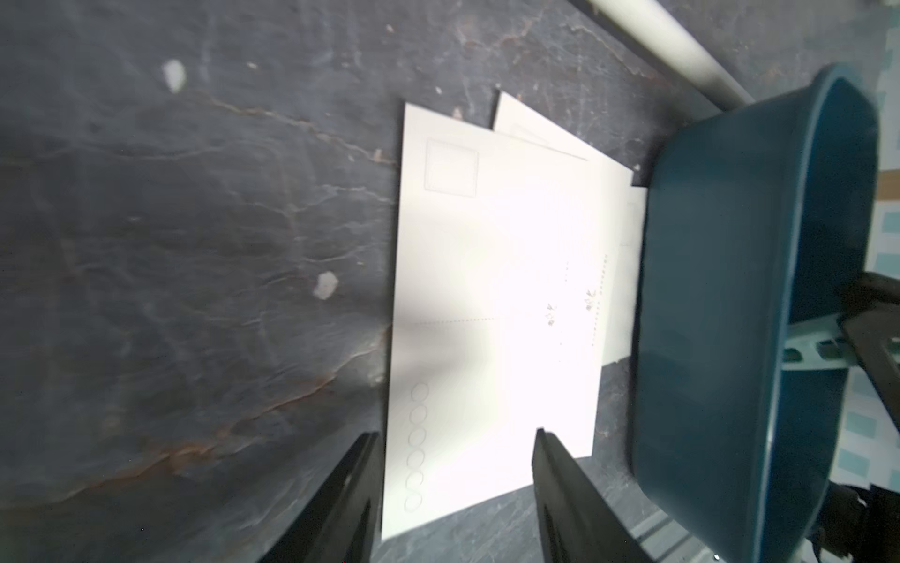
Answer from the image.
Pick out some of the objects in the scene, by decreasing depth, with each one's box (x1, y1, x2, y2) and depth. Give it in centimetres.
white tube: [589, 0, 754, 111], 13.2 cm
blue plastic bin: [632, 65, 878, 563], 12.7 cm

